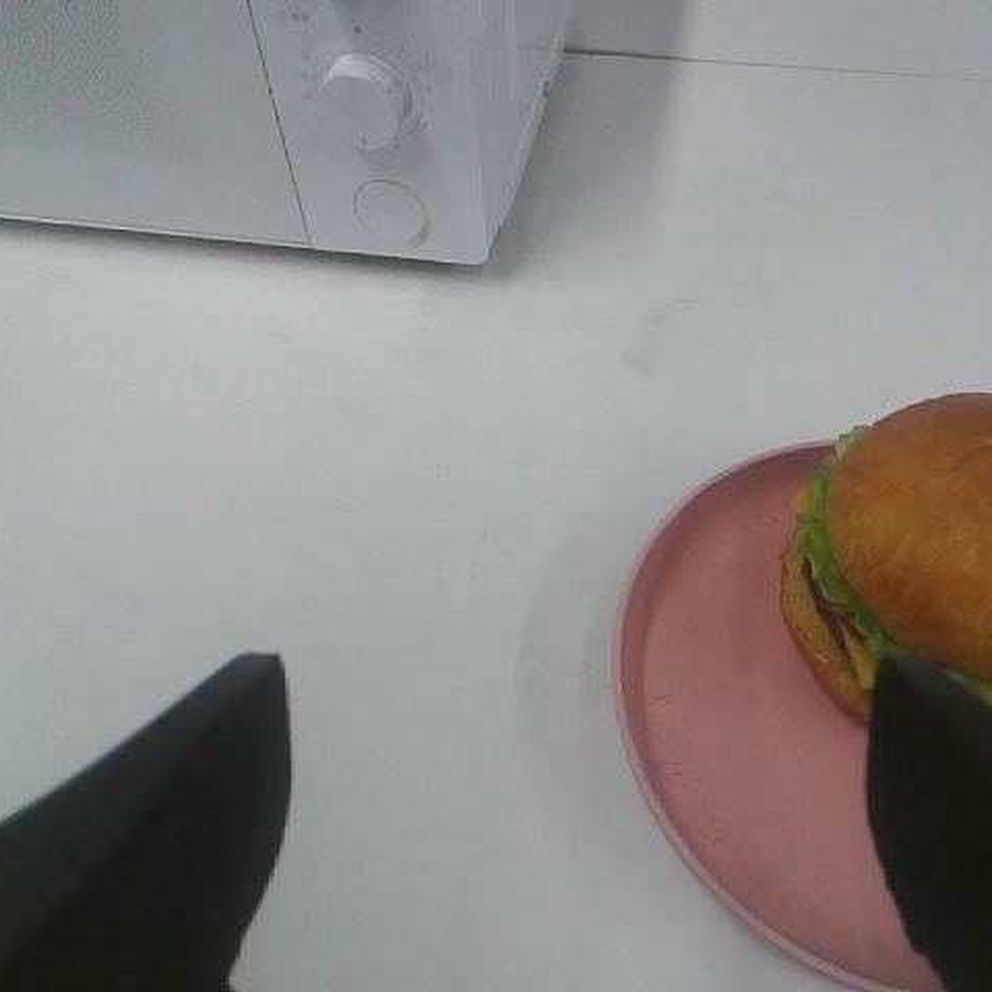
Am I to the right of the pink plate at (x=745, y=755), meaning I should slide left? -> no
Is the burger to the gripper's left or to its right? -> right
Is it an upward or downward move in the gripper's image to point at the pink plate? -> down
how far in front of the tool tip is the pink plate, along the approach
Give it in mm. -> about 199 millimeters
